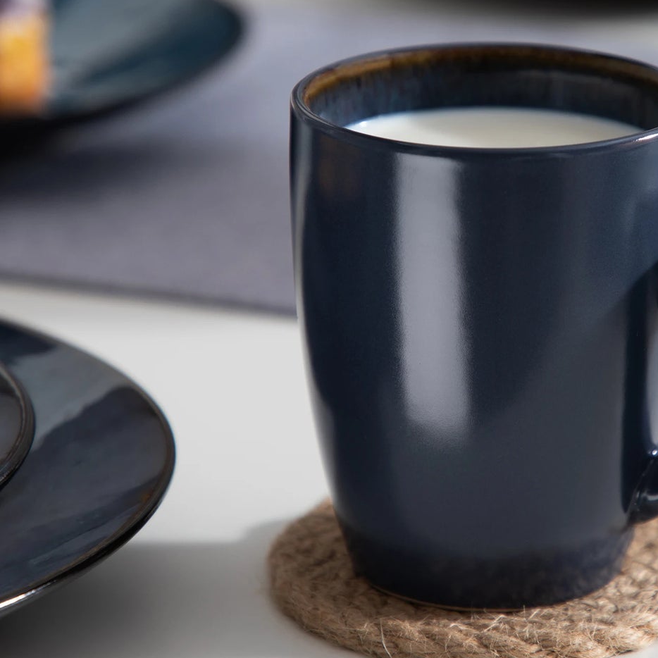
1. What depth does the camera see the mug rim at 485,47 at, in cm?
52.2 centimeters
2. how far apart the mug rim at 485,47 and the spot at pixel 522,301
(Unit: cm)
7.4 centimeters
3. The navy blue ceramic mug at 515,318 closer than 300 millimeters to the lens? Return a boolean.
false
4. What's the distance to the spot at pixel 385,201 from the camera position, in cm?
47.2 centimeters
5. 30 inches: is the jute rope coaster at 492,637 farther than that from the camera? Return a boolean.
false
